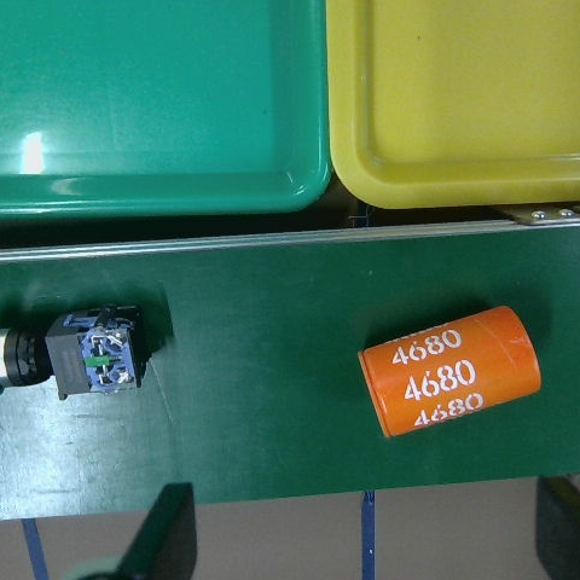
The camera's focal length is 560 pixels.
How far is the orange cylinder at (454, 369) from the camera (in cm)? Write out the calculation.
True size: about 8.2 cm
Edges: (371, 396), (532, 344)
Size in pixels = sqrt((532 - 371)^2 + (396 - 344)^2) = 169 px
Depth = focal length * true size / size in pixels = 560 * 8.2 / 169 = 27.2 cm
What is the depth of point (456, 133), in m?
0.334
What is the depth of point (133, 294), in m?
0.281
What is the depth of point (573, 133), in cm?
33.9
